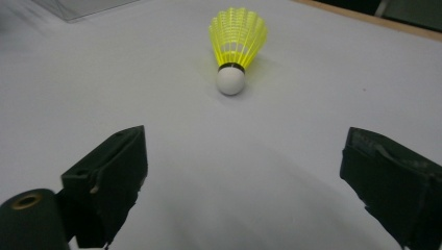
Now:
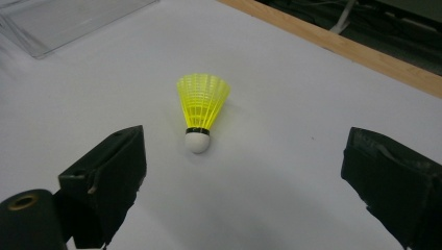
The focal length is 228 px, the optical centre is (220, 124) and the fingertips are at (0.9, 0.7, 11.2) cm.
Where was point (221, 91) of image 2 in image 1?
[259, 29]
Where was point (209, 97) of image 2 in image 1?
[245, 32]
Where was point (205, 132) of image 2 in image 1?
[241, 69]
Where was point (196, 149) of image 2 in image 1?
[228, 89]
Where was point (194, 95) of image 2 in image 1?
[229, 30]
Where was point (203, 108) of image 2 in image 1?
[239, 44]
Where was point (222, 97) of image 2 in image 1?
[260, 36]
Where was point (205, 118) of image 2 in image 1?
[241, 55]
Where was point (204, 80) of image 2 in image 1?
[241, 14]
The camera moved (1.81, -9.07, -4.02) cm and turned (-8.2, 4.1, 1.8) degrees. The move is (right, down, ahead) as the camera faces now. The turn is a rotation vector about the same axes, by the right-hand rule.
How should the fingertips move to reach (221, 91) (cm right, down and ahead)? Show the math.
Same point in image 1: (259, 29)
Lens distortion: small
With the camera's turn undone = (259, 29) rotated by (8.2, -4.1, -1.8) degrees = (241, -12)
Disparity in y = -12 - 91 = -103 px
Pixels from centre = -12 - 124 = -136 px
Depth = (focal length * move down - pixels from centre * move ahead) / disparity = (228 * (-9.07) - (-136) * (-4.02)) / (-103) = (-2067.96 - 546.72) / (-103) = -2614.68 / (-103) = 25.4 cm
Right of the camera = (x - centre x) * depth / focal length = (221 - 220) * 25.4 / 228 = 0.1 cm
Down from the camera = (y - centre y) * depth / focal length = (91 - 124) * 25.4 / 228 = -3.7 cm
From the fingertips = (right, down, depth) - fingertips = (0.1, -3.7, 25.4) - (0.9, 0.7, 11.2) = (-0.8, -4.4, 14.2) cm
Between the fingers? no
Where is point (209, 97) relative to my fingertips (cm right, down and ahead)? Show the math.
Same point in image 1: (245, 32)
Lens distortion: small
With the camera's turn undone = (245, 32) rotated by (8.2, -4.1, -1.8) degrees = (226, -9)
Disparity in y = -9 - 97 = -106 px
Pixels from centre = -9 - 124 = -133 px
Depth = (focal length * move down - pixels from centre * move ahead) / disparity = (228 * (-9.07) - (-133) * (-4.02)) / (-106) = (-2067.96 - 534.66) / (-106) = -2602.62 / (-106) = 24.6 cm
Right of the camera = (x - centre x) * depth / focal length = (209 - 220) * 24.6 / 228 = -1.2 cm
Down from the camera = (y - centre y) * depth / focal length = (97 - 124) * 24.6 / 228 = -2.9 cm
From the fingertips = (right, down, depth) - fingertips = (-1.2, -2.9, 24.6) - (0.9, 0.7, 11.2) = (-2.1, -3.6, 13.4) cm
Between the fingers? no
